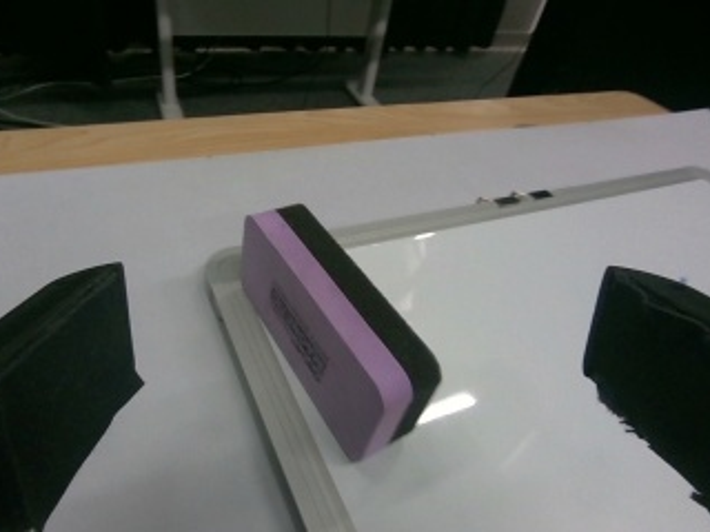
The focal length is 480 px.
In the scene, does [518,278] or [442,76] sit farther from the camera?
[442,76]

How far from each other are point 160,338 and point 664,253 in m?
0.33

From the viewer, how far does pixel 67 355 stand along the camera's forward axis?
6.8 cm

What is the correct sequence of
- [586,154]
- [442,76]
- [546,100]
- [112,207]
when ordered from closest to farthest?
[112,207] → [586,154] → [546,100] → [442,76]

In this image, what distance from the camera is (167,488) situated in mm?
178

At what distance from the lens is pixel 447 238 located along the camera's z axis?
31.0cm

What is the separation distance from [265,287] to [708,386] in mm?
174

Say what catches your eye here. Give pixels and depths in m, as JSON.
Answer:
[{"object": "eraser", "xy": [331, 338], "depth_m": 0.178}]

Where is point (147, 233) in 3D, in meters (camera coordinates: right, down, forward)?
(-0.124, -0.019, 0.276)

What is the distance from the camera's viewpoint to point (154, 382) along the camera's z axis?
209 mm

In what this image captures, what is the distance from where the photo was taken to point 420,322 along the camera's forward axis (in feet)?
0.84

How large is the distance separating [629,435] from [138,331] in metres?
0.23

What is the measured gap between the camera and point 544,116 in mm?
545

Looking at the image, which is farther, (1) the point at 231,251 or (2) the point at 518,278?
(2) the point at 518,278

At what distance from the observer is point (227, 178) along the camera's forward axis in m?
0.33

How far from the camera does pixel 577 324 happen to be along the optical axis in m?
0.28

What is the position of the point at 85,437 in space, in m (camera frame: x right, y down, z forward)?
(-0.042, 0.027, 0.070)

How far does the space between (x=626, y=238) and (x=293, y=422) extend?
27.8 centimetres
